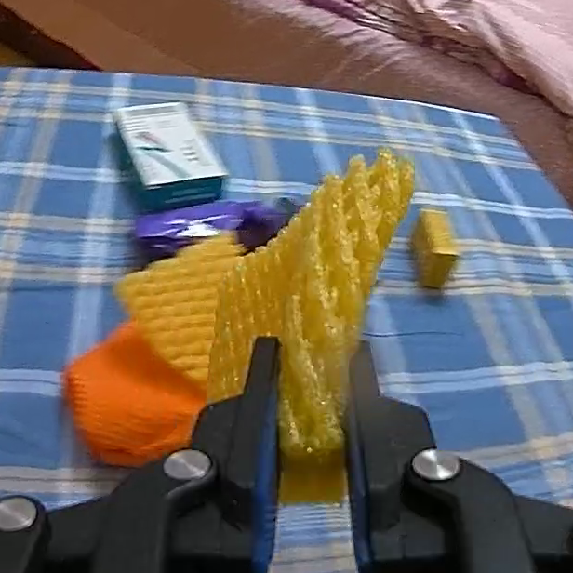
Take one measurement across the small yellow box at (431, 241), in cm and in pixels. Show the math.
Physical size ≈ 4.9 cm
Opposite edges: (425, 208), (441, 286)
Size in pixels = √((441 - 425)² + (286 - 208)²) = 80 px
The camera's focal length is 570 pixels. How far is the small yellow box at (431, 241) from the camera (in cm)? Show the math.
Depth = focal length · physical size / size in pixels = 570 · 4.9 / 80 = 34.9 cm
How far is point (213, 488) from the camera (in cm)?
7.1
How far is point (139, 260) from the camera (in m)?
0.292
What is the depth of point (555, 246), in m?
0.403
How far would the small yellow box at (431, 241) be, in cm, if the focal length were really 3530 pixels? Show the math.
Depth = focal length · physical size / size in pixels = 3530 · 4.9 / 80 = 216.2 cm
